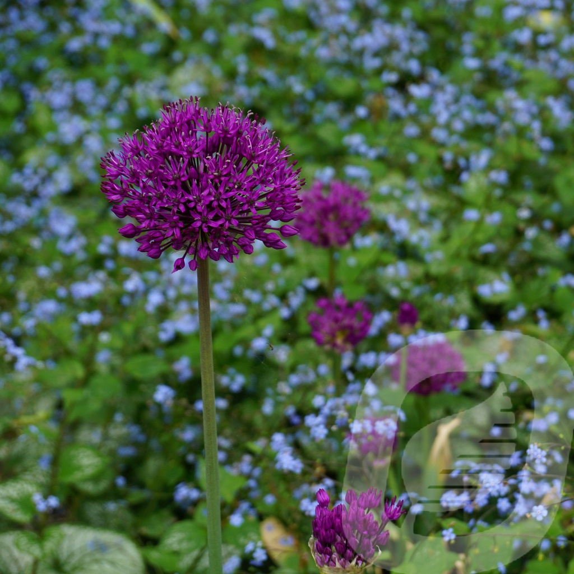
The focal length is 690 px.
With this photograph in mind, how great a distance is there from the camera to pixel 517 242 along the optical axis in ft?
14.6

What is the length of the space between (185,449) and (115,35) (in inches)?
196

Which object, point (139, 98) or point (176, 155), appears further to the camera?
point (139, 98)

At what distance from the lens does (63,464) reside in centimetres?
279

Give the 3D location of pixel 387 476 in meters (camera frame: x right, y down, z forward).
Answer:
(0.35, 0.67, 2.44)

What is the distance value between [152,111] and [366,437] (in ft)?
13.0

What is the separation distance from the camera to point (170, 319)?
12.9 ft

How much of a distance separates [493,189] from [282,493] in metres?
2.63

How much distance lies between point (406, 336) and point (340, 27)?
390cm

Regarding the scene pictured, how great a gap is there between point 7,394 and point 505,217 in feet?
10.0

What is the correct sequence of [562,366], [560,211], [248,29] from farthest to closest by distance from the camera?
1. [248,29]
2. [560,211]
3. [562,366]

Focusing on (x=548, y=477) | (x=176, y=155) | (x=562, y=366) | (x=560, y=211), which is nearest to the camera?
(x=176, y=155)

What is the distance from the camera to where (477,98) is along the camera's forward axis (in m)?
5.91

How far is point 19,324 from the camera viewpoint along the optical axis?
13.1ft

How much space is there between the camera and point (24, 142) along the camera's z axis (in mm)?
6027

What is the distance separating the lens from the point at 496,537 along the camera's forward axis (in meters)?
2.10

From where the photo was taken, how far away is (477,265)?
4180 mm

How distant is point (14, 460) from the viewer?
3.04m

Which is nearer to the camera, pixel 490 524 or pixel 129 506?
pixel 490 524

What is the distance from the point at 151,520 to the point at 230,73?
441 centimetres

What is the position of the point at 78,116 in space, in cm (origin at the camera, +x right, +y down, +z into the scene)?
(-173, -141, 572)

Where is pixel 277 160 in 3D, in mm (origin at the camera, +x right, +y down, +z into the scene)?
(-24, -314, 1711)

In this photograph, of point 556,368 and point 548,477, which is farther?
point 556,368
